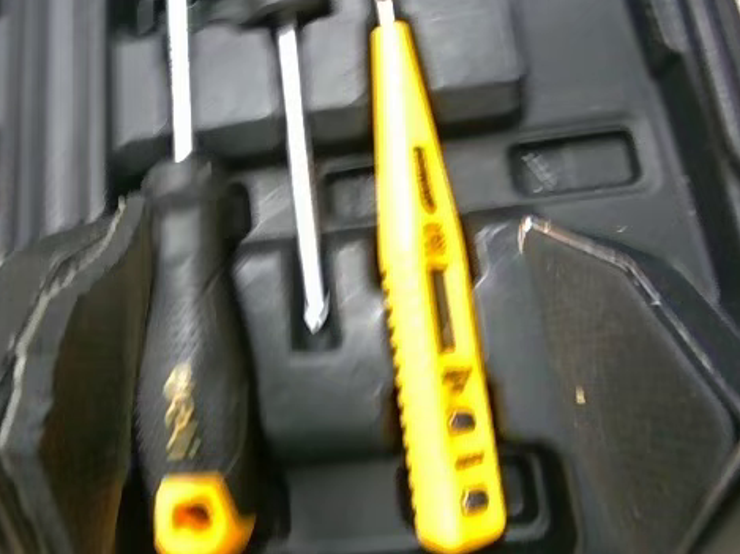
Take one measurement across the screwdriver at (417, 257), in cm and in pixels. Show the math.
Actual size ≈ 1.8 cm
Edge pixels: (380, 263), (465, 251)
Size in the image = √((465 - 380)² + (263 - 251)²) = 86 px
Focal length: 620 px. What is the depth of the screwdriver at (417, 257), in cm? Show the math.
Distance from the camera = focal length × actual size / size in the image = 620 × 1.8 / 86 = 13.0 cm
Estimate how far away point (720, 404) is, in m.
0.059
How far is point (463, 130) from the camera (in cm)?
15.1
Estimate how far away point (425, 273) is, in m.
0.129
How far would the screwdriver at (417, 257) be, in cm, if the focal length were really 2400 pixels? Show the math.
Distance from the camera = focal length × actual size / size in the image = 2400 × 1.8 / 86 = 50.2 cm
